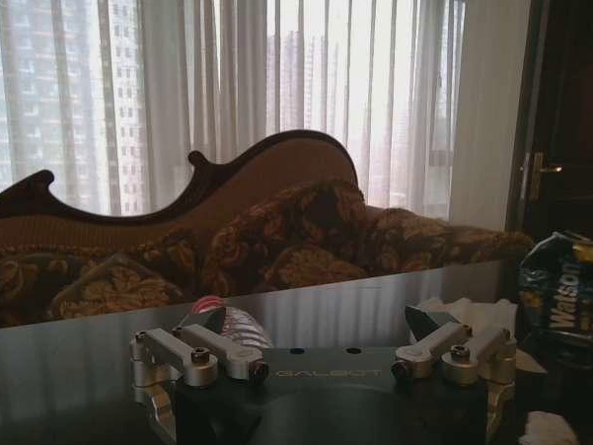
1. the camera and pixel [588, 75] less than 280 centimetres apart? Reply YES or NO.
YES
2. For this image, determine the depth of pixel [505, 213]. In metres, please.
about 2.06 metres
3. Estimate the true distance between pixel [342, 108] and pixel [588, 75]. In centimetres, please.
about 130 centimetres
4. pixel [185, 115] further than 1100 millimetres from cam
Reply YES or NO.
YES
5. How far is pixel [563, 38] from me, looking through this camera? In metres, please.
about 1.82 metres
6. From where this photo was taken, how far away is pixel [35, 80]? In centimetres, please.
about 179 centimetres
